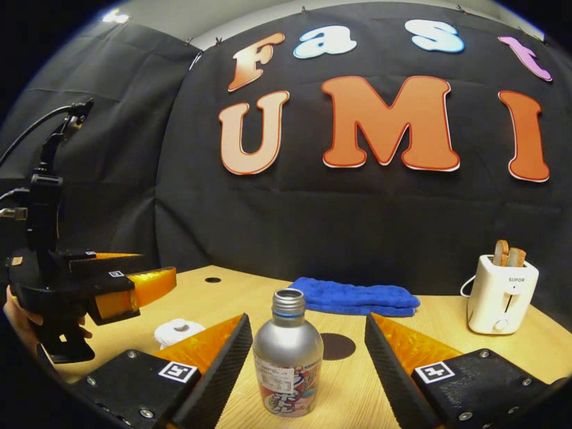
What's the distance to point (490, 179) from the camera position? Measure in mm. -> approximately 357mm
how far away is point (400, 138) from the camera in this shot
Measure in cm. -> approximately 47.1cm
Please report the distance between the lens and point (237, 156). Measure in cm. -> approximately 71.8cm
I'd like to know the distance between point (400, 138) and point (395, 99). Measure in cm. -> approximately 13.9cm
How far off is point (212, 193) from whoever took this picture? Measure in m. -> approximately 0.781m
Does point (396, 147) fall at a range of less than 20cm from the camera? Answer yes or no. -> no
